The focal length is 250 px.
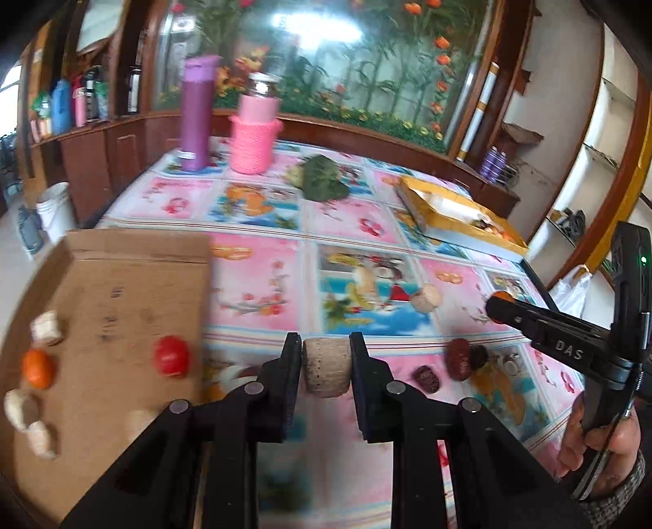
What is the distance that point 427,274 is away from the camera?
31.7 cm

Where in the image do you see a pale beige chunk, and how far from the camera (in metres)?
(326, 368), 0.104 metres

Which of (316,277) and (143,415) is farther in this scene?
(316,277)

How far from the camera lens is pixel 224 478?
3.9 centimetres

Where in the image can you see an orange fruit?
[38,368]

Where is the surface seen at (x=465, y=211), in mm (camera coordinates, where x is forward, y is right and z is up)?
(533, 347, 154)

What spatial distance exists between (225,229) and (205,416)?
26.0 cm

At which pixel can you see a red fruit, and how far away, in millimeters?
[171, 355], 139 millimeters

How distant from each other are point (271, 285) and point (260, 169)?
0.890ft

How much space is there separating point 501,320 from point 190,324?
26.0 cm

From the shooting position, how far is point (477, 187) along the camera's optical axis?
127.7 cm

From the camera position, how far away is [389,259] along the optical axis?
32.0 cm

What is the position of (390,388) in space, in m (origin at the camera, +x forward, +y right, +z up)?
(0.074, 0.021, -0.037)

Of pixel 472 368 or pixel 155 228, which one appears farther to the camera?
pixel 155 228

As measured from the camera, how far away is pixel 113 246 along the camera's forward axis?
0.199 meters

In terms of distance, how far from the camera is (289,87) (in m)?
1.025

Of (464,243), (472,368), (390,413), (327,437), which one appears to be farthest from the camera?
(464,243)

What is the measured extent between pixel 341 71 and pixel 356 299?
130.2 centimetres

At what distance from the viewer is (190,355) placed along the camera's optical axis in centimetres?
16.5

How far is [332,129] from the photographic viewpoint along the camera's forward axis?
1115 millimetres

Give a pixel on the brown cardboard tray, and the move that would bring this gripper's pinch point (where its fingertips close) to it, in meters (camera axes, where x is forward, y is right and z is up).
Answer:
(135, 285), offset (0.063, -0.185, 0.024)
